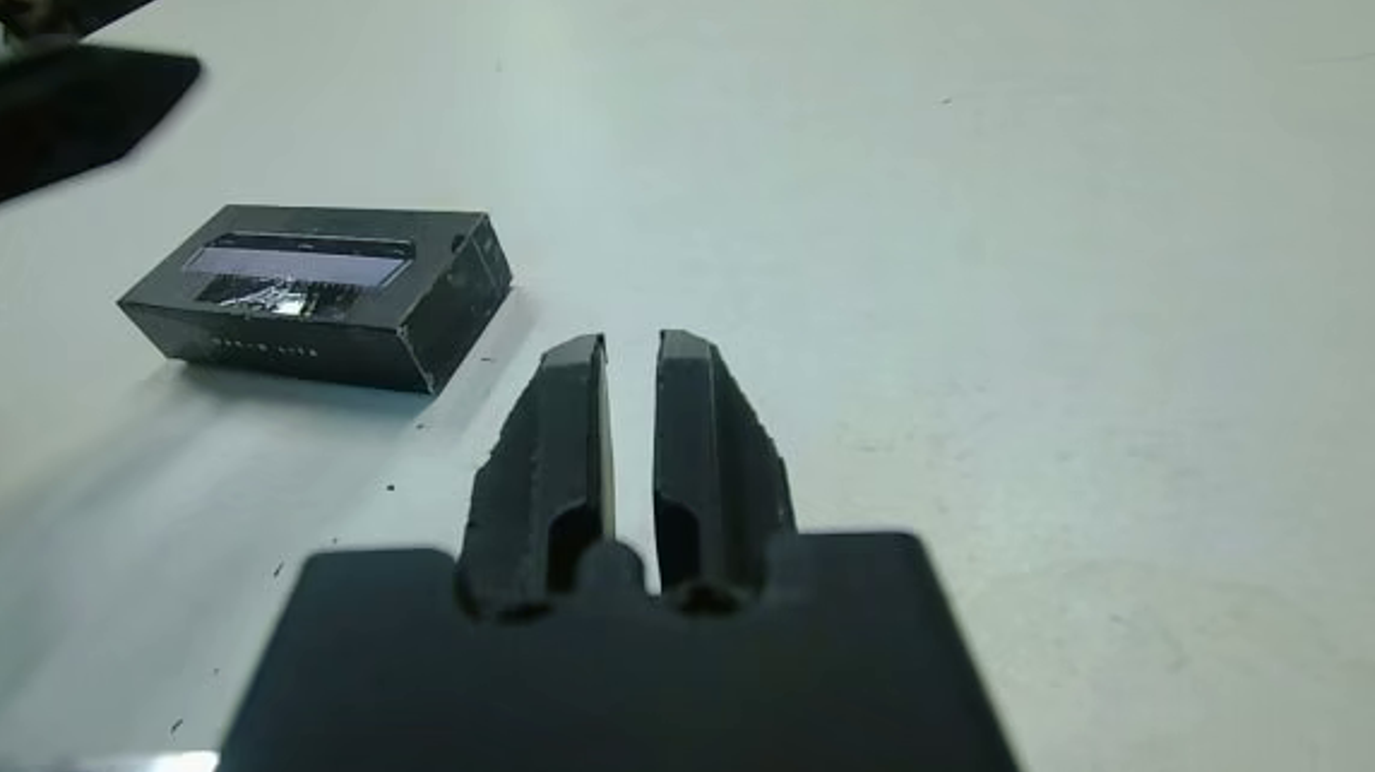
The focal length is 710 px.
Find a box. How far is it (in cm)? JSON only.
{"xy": [330, 294], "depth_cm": 20.8}
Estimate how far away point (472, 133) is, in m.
0.33
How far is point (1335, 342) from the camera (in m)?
0.15
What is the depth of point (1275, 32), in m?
0.23
